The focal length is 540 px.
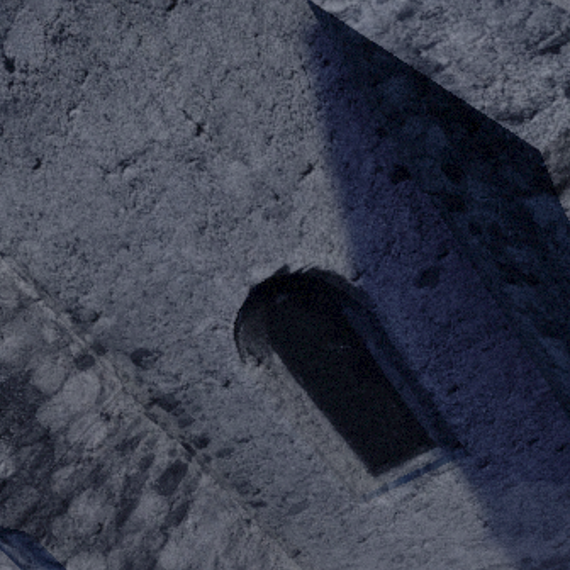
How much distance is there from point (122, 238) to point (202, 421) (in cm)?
142

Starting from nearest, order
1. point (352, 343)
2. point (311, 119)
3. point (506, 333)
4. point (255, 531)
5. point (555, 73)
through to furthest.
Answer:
point (555, 73), point (311, 119), point (506, 333), point (352, 343), point (255, 531)

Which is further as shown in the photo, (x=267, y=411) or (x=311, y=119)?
(x=267, y=411)

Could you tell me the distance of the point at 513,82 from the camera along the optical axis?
2373 mm

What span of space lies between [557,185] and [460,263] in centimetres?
118

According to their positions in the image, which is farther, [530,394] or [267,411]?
[267,411]

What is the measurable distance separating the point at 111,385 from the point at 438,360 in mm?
2272

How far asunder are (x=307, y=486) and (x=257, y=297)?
5.15 feet

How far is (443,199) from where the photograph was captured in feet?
10.3

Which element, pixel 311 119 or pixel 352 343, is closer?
pixel 311 119

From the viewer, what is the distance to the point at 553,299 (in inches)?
108

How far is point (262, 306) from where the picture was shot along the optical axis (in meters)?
3.86

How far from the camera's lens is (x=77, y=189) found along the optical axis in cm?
365

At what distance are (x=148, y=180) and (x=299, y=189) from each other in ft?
3.01

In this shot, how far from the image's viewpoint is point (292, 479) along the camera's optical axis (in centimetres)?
417

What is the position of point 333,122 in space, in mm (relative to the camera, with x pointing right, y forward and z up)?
(303, 3253, 911)

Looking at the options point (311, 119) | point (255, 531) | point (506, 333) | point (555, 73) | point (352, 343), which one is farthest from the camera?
point (255, 531)

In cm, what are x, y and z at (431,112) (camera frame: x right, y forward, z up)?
(73, 267, 82)

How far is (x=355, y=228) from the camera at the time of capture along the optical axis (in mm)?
3428

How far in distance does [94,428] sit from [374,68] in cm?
280

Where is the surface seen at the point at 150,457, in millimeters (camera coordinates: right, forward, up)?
(-927, 3894, -1232)

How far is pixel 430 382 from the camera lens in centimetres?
369

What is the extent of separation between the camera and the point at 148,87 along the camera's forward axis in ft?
11.1
